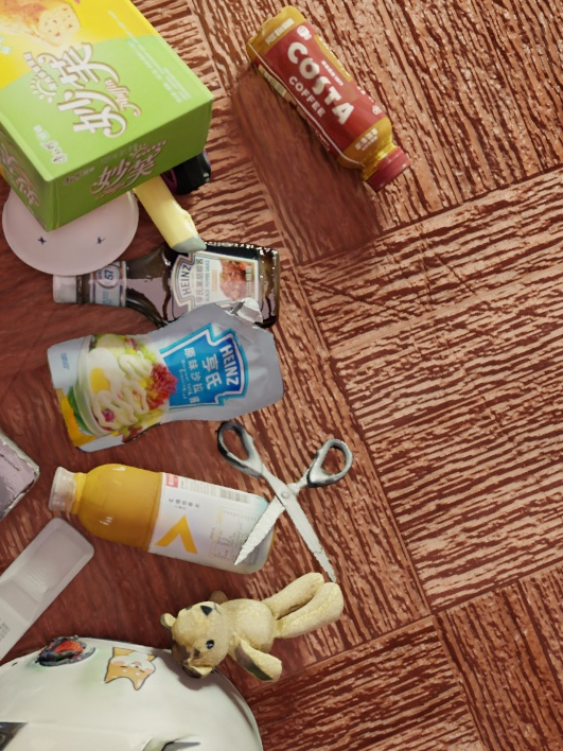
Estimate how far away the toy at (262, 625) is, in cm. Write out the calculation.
Opposite edges: (170, 636), (344, 601)
True size ~ 14.8 cm
Size in the image = sqrt((344 - 170)**2 + (636 - 601)**2) = 177 px
Focal length ~ 970 px
Depth = focal length * true size / size in the image = 970 * 14.8 / 177 = 81.1 cm
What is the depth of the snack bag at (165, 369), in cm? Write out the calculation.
Opposite edges: (58, 403), (276, 346)
True size ~ 19.1 cm
Size in the image = sqrt((276 - 58)**2 + (403 - 346)**2) = 225 px
Depth = focal length * true size / size in the image = 970 * 19.1 / 225 = 82.3 cm
